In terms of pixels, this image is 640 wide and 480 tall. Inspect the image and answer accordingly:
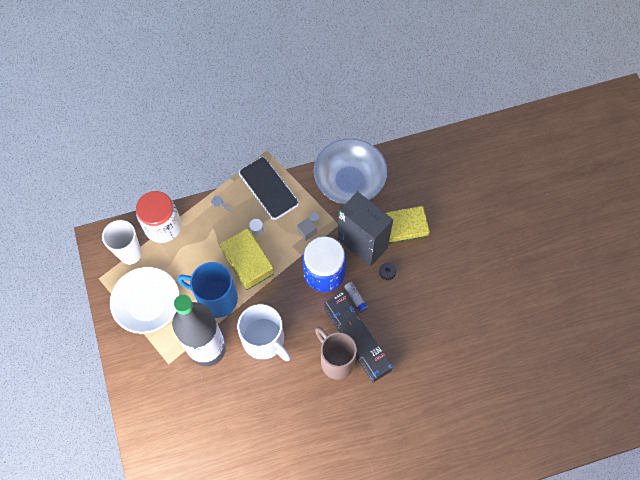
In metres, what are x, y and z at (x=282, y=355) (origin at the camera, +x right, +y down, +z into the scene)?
(-0.074, 0.228, 1.570)

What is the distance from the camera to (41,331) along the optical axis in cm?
249.2

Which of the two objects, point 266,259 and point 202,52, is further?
point 202,52

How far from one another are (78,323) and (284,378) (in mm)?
1149

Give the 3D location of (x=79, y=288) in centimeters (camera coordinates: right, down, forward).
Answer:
(-77.1, 15.5, 254.5)

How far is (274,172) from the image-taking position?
1.746 meters

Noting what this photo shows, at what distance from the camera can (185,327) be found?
1.390m

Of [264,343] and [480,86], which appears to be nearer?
[264,343]

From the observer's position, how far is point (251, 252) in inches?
64.57

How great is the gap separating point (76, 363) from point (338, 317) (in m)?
1.192

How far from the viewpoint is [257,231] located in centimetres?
167.5

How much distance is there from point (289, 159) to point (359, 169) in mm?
990

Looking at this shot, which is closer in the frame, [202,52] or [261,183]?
[261,183]

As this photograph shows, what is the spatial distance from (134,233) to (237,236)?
0.688 ft

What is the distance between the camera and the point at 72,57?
2880 mm

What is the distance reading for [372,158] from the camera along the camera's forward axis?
174.3 centimetres

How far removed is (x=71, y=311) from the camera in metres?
2.516
